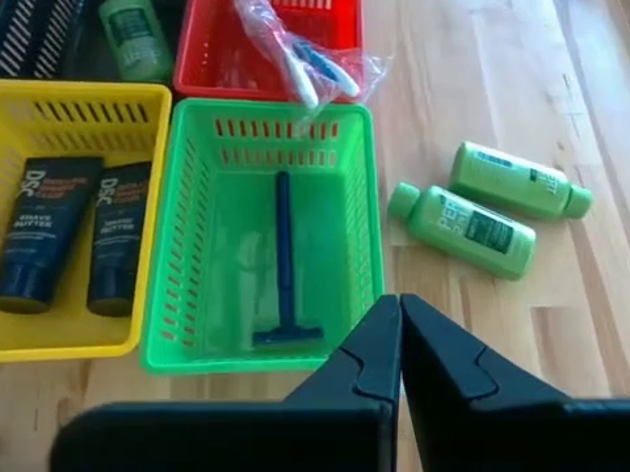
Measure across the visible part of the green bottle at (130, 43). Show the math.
Physical size ≈ 3.7 cm
Opposite edges: (112, 50), (163, 33)
Apparent size = √((163 - 112)² + (50 - 33)²) = 54 px
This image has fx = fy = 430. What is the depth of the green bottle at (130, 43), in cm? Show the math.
Distance from the camera = focal length · physical size / apparent size = 430 · 3.7 / 54 = 29.5 cm
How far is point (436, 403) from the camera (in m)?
0.072
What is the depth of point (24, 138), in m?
0.261
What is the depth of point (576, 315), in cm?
28.6
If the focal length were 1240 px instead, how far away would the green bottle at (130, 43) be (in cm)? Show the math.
Distance from the camera = focal length · physical size / apparent size = 1240 · 3.7 / 54 = 85.0 cm
